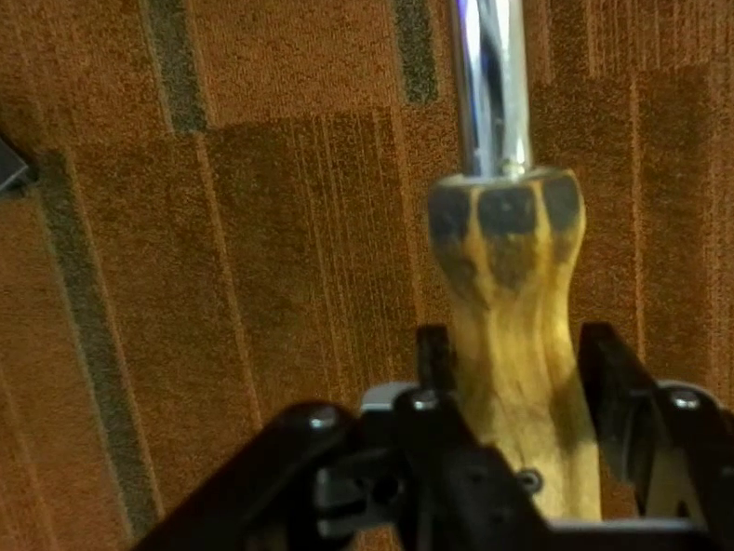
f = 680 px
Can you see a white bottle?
no

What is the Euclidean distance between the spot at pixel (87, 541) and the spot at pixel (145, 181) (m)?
0.578m

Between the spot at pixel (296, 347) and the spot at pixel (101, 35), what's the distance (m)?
0.497m

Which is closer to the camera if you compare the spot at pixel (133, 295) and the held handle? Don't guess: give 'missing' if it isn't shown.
the held handle

